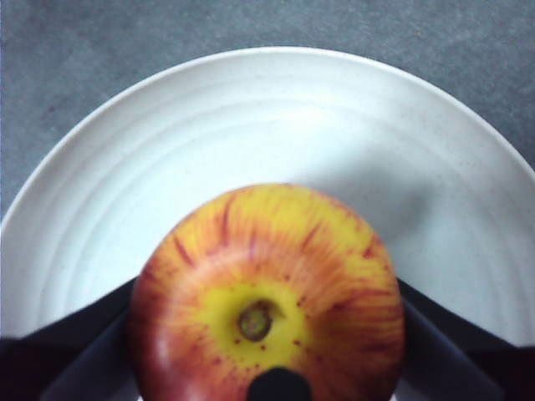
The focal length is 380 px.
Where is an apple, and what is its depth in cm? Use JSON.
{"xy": [273, 277], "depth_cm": 8.0}
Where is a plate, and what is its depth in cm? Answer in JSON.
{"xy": [340, 124], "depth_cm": 14.7}
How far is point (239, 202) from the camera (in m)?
0.088
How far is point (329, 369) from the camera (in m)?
0.075
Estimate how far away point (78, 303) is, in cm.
14.2
